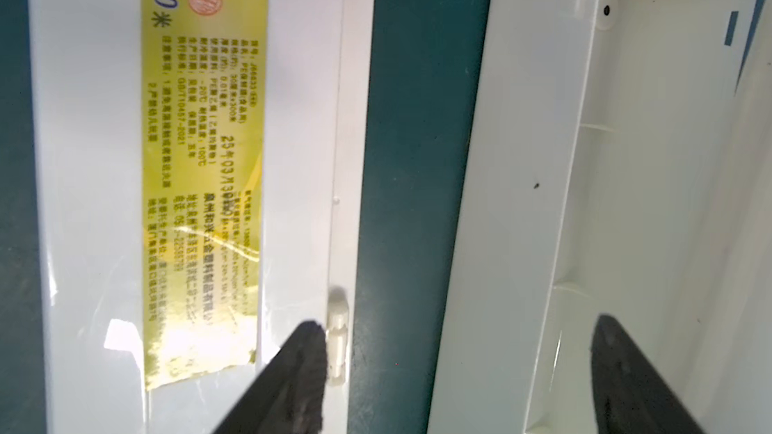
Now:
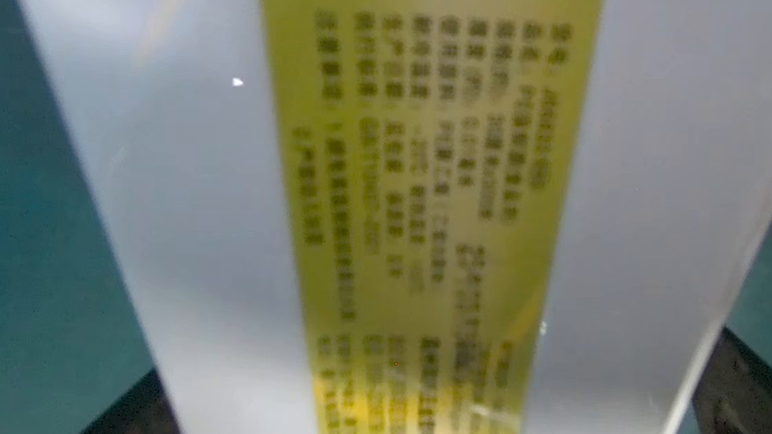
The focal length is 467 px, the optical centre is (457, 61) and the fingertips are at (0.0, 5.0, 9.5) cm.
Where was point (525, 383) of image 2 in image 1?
[259, 215]
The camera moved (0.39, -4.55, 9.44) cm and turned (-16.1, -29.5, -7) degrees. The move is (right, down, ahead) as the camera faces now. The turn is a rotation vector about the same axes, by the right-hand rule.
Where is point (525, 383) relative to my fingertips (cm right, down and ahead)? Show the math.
Match in image 1: (259, 215)
Lens distortion: small
Corrected for the turn = (259, 215) rotated by (16.1, 29.5, 7) degrees = (507, 62)
Disparity in y = 62 - 383 = -321 px
Pixels from centre = 62 - 61 = 1 px
Depth = (focal length · move down - pixels from centre · move ahead) / disparity = (467 · (-4.55) - 1 · 9.44) / (-321) = (-2124.85 - 9.44) / (-321) = -2134.29 / (-321) = 6.6 cm
Right of the camera ≈ 1.0 cm
Down from the camera ≈ 4.3 cm
From the fingertips = (right, down, depth) - fingertips = (1.0, 4.3, 6.6) - (0.0, 5.0, 9.5) = (1.0, -0.7, -2.9) cm
Is that point where the fingertips would close? no
